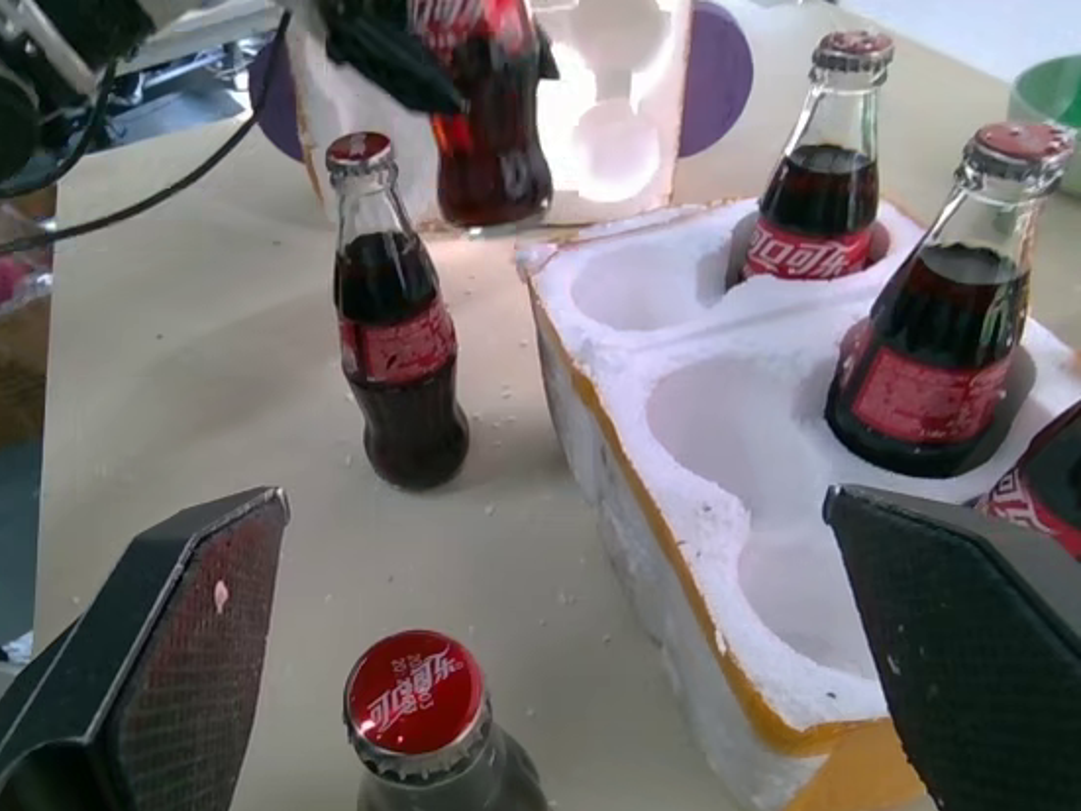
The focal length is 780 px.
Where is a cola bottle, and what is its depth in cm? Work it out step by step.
Position in the image: (399, 342)
Edges: (370, 131), (417, 488)
Size in the image = sqrt((417 - 370)**2 + (488 - 131)**2) = 360 px
Physical size ~ 17.0 cm
Distance = focal length * physical size / size in the image = 780 * 17.0 / 360 = 36.8 cm
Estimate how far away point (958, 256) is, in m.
0.247
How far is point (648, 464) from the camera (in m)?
0.272
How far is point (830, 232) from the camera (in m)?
0.322
